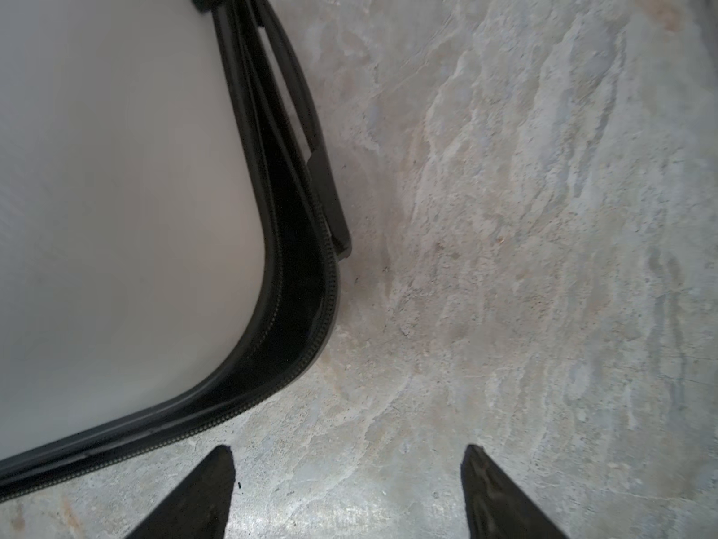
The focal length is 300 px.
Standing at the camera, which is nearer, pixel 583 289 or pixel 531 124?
pixel 583 289

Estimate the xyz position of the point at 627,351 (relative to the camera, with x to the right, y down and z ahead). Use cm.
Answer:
(17.8, 5.2, 21.0)

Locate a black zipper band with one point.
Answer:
(297, 299)

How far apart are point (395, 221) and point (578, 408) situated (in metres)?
0.171

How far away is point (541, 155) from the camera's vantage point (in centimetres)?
24.5

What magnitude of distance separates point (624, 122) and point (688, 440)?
0.682 ft

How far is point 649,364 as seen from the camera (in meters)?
0.208

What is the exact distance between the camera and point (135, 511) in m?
0.197

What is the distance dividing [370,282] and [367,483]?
129 millimetres

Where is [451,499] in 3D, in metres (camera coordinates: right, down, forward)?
(0.060, 0.142, 0.193)

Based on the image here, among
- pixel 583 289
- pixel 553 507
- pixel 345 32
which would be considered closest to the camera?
pixel 553 507

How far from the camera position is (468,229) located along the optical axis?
234 mm

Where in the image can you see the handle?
[325,187]

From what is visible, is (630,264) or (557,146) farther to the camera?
(557,146)

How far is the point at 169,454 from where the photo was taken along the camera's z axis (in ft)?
0.674

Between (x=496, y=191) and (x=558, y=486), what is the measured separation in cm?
19.1

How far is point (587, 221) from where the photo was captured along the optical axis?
0.232 metres

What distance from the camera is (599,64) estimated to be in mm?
259

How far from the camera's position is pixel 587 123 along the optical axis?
0.249 metres
